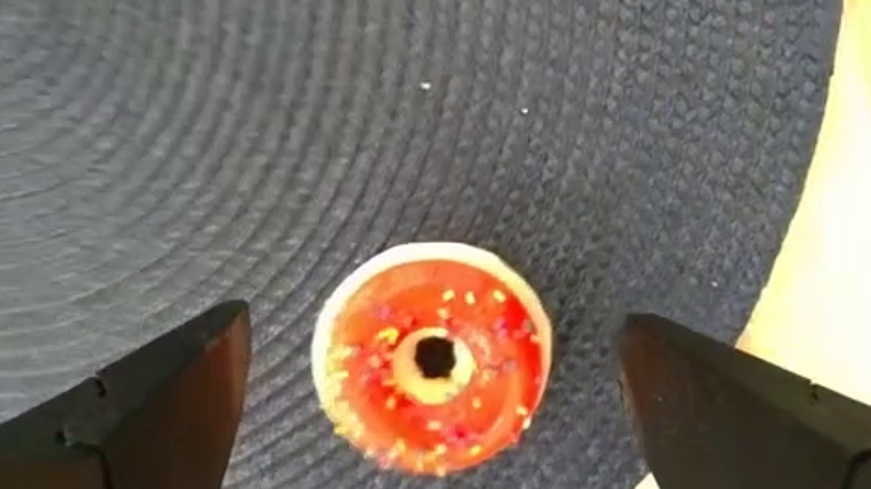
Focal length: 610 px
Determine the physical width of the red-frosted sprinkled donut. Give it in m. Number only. 0.049
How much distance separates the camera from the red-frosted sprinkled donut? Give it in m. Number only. 0.126
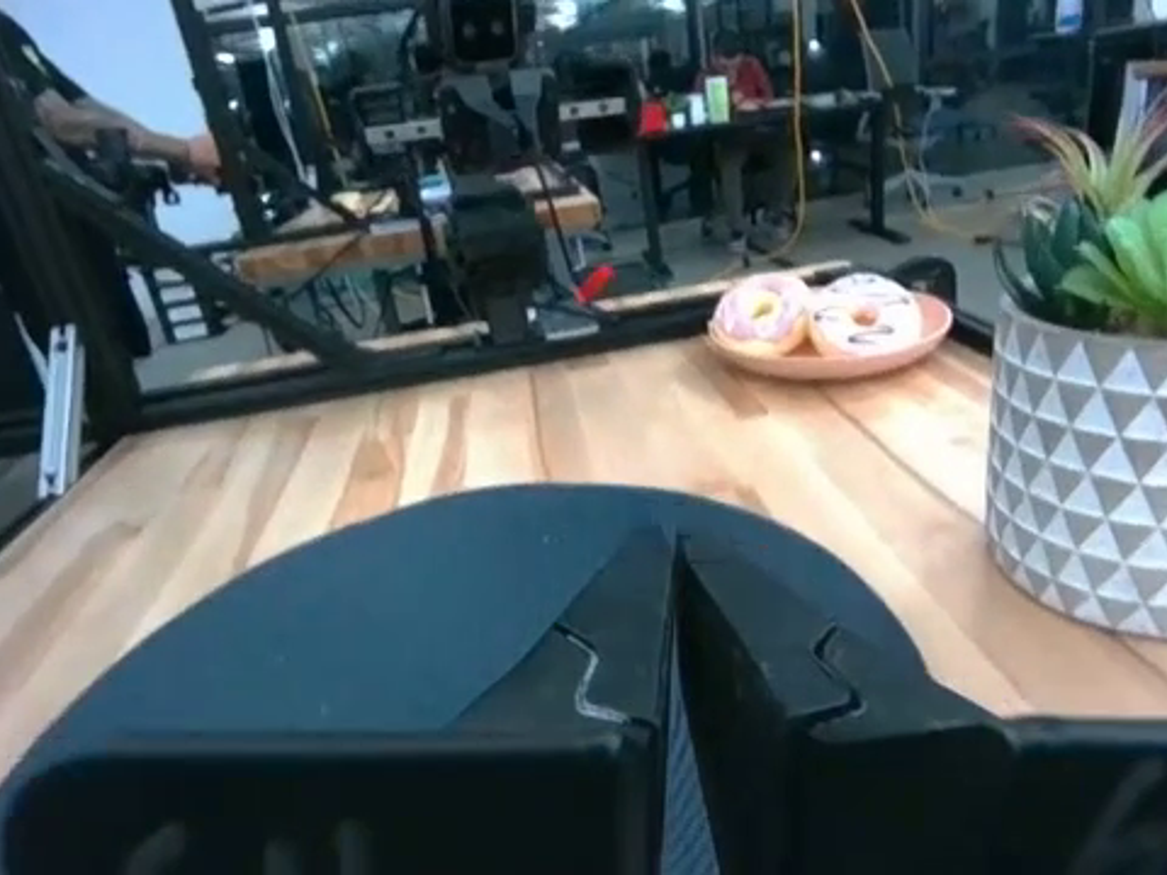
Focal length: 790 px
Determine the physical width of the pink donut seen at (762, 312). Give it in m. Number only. 0.076
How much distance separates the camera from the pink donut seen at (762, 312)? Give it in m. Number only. 0.657
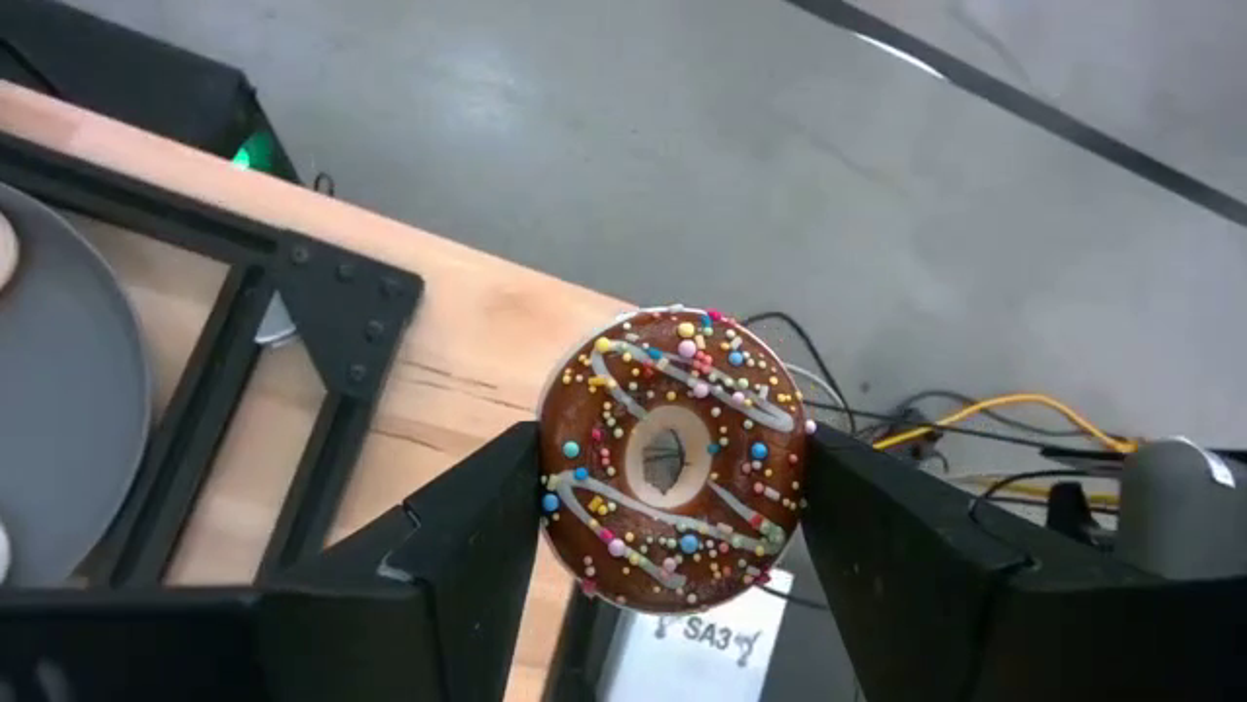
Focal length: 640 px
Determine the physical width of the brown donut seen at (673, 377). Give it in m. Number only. 0.040
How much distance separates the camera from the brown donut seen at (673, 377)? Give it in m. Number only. 0.097
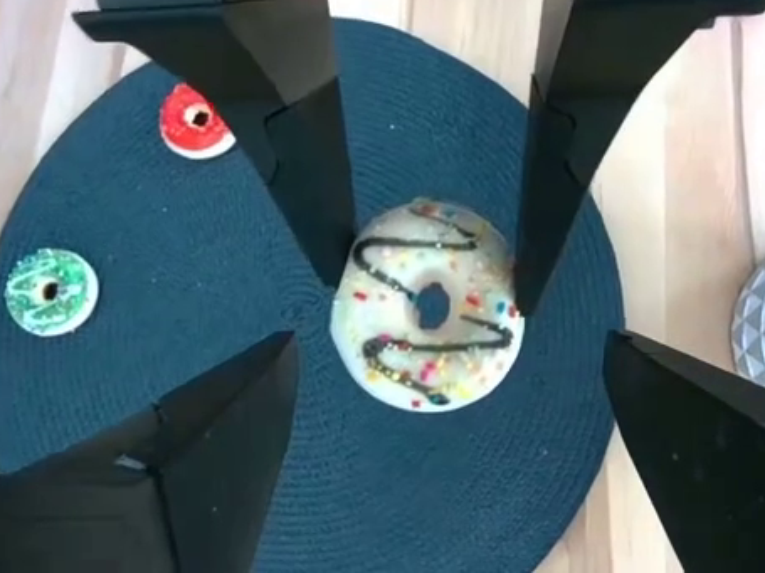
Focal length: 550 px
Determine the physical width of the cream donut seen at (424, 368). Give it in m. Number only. 0.044
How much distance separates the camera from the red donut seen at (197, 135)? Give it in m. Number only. 0.327
